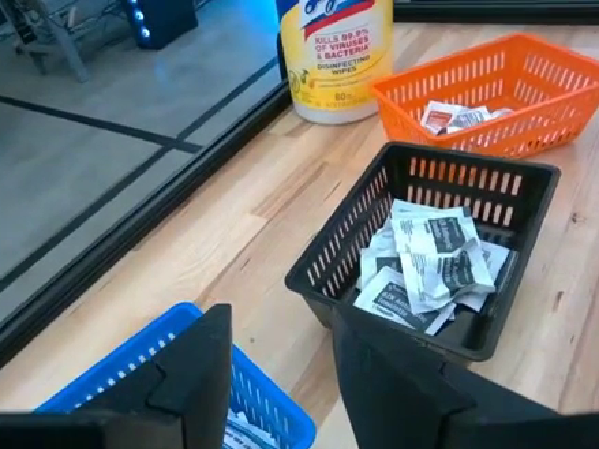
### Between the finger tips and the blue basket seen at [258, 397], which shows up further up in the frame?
the finger tips

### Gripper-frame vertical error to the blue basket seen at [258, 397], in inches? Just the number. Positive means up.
-3.4

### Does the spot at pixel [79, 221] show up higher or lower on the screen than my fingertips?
higher

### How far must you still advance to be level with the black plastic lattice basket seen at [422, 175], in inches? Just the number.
9.2

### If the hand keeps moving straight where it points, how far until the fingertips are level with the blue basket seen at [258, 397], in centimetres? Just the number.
8.3

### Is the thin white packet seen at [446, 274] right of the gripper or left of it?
right

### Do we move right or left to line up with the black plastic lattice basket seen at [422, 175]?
right

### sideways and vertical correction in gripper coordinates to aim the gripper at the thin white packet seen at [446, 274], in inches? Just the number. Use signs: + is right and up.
(4.7, -2.2)

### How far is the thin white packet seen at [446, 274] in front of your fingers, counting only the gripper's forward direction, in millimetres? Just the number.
166

